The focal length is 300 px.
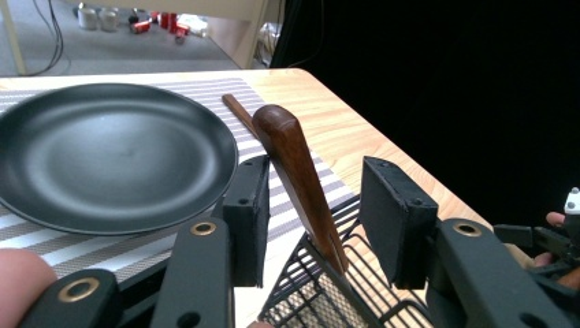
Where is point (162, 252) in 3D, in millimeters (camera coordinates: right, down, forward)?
(-106, 73, 246)

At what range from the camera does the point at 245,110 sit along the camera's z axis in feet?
1.444

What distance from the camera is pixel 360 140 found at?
1.586 feet

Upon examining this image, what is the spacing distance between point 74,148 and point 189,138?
0.109m

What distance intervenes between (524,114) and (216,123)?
3.436 ft

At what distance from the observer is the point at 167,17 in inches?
82.79

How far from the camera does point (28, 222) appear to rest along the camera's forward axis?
230mm

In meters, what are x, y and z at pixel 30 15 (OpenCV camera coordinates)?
(-1.451, -0.833, 1.653)

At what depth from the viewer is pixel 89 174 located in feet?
0.889

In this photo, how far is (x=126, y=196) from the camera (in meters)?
0.267

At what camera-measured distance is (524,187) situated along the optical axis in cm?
101.4

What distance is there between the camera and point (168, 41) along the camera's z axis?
1.984 meters

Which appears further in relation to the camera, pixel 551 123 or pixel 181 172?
pixel 551 123

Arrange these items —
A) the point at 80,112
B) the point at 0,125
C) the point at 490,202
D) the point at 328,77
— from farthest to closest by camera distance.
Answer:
1. the point at 328,77
2. the point at 490,202
3. the point at 80,112
4. the point at 0,125

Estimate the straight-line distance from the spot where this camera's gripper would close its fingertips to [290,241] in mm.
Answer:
194

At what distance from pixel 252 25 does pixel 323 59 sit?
2.172ft

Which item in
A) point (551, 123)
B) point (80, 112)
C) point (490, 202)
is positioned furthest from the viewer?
point (490, 202)

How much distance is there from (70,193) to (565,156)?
124.3 cm

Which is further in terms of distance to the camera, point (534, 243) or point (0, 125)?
point (534, 243)

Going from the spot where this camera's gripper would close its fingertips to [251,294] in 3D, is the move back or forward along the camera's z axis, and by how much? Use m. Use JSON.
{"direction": "forward", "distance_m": 0.129}

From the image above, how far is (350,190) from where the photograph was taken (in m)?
0.381

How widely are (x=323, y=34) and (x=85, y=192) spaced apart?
4.542 ft

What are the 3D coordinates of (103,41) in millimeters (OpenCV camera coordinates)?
(-1099, -722, 1732)

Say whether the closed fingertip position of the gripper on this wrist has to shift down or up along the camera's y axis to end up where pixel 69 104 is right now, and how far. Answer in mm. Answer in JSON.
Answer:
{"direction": "up", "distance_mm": 70}

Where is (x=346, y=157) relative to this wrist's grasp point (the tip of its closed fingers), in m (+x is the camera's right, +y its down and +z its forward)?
(0.073, -0.017, 0.321)

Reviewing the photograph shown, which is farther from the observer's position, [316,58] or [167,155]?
[316,58]

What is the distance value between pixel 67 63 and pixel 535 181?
2074 millimetres
